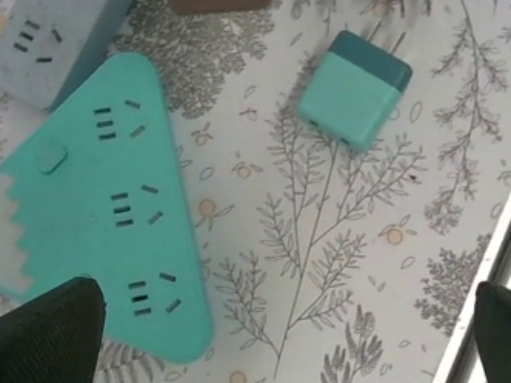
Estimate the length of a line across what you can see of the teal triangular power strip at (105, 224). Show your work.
True span ≈ 12.4 cm
Edge pixels: (25, 142), (212, 333)
Span in pixels = √((212 - 25)² + (333 - 142)²) = 267 px
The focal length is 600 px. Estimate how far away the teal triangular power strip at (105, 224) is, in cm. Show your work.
Distance from the camera = focal length · true span / span in pixels = 600 · 12.4 / 267 = 27.9 cm
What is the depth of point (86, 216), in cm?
27.8
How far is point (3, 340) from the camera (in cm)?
10.2
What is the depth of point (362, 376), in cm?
29.9
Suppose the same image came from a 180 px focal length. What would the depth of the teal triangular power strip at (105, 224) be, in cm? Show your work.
Distance from the camera = focal length · true span / span in pixels = 180 · 12.4 / 267 = 8.4 cm
